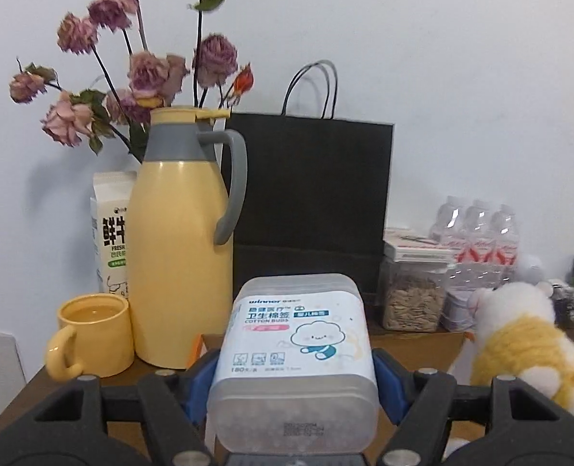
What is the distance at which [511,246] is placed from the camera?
61.4cm

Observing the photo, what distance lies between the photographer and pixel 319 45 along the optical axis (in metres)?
0.59

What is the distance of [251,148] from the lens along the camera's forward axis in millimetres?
530

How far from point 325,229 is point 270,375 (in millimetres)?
443

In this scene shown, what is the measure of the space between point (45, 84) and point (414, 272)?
668 mm

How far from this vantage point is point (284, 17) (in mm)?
581

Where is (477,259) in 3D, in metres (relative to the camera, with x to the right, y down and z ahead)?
(0.363, 0.045, 0.616)

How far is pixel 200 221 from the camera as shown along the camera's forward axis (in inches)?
15.51

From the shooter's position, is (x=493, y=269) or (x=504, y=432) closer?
(x=504, y=432)

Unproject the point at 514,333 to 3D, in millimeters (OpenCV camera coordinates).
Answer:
(111, 47, 146)

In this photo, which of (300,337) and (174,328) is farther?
(174,328)

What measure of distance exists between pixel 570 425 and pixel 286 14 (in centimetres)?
69.7

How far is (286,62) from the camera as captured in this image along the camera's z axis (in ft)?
1.97

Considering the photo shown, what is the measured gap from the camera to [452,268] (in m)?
0.53

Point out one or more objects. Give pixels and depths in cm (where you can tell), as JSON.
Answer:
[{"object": "yellow thermos jug", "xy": [180, 258], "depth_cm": 39.1}, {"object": "milk carton", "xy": [110, 234], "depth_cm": 46.5}, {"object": "clear cotton bud box", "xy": [293, 359]}, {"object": "seed jar", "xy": [411, 297], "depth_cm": 54.5}, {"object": "yellow mug", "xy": [91, 343], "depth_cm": 36.0}, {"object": "black paper bag", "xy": [314, 206], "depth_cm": 53.8}]

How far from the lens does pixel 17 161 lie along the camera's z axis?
61.3 cm

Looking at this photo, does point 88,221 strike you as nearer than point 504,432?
No

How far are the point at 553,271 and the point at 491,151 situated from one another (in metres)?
0.34
